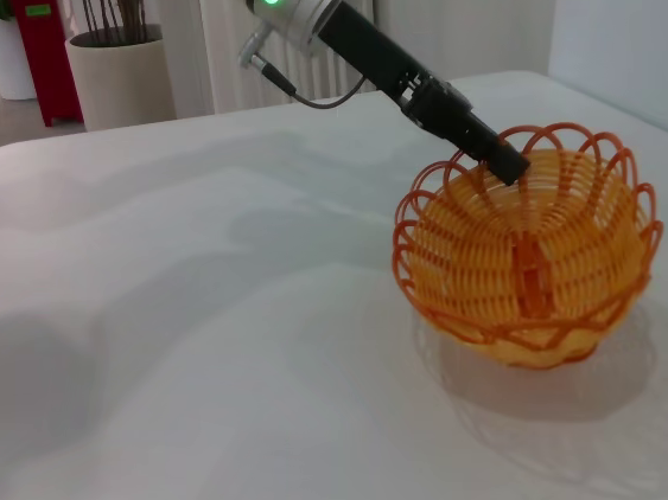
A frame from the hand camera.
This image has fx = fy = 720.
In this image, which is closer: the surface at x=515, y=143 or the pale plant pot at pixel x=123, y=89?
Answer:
The surface at x=515, y=143, by the look of it.
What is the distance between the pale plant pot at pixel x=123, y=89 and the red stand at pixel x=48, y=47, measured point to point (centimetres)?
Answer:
Straight line: 86.6 cm.
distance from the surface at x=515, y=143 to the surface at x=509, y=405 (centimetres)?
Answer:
roughly 35.0 cm
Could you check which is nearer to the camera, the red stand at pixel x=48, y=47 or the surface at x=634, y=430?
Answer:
It's the surface at x=634, y=430.
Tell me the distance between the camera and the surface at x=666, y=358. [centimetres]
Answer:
About 36.5 cm from the camera.
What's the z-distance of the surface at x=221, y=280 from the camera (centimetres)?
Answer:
Roughly 46.3 cm.
